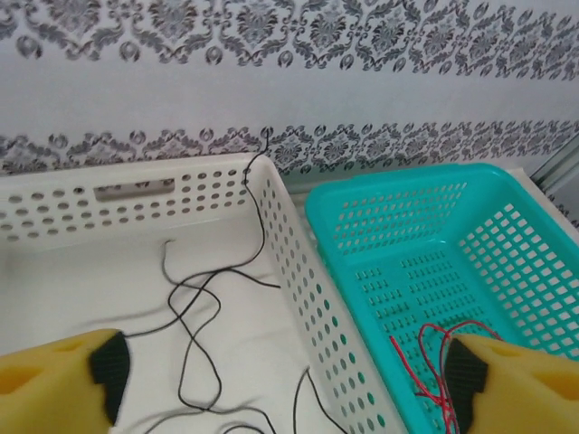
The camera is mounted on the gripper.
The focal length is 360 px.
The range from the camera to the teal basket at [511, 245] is three hundred eighty-four millimetres.
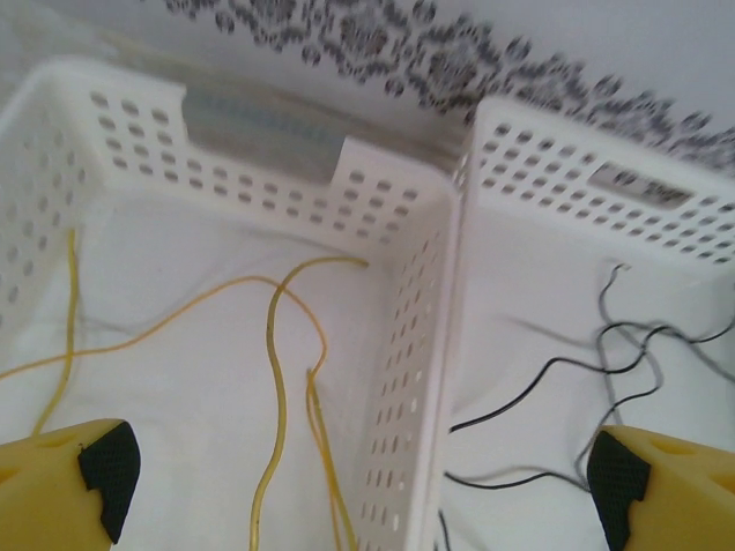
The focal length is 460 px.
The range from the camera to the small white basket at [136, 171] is two hundred sixty-four millimetres.
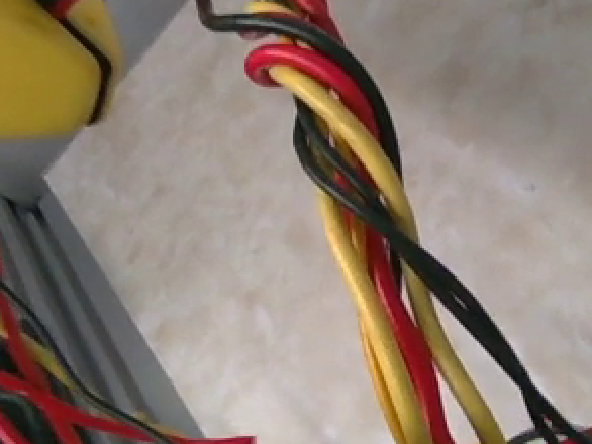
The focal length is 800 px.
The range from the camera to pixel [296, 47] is one hundred eleven millimetres.
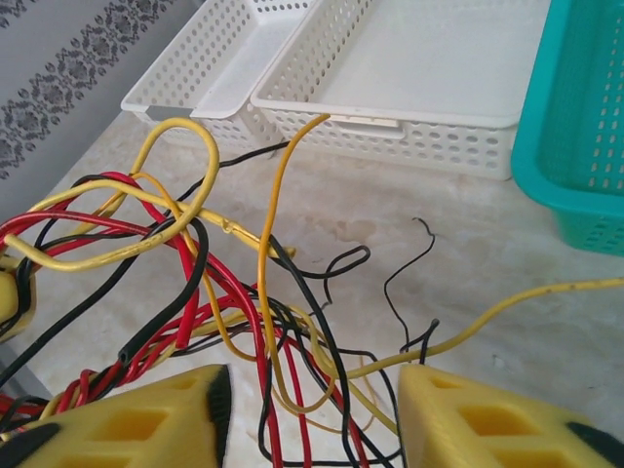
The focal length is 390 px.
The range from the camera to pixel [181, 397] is seventy-three millimetres.
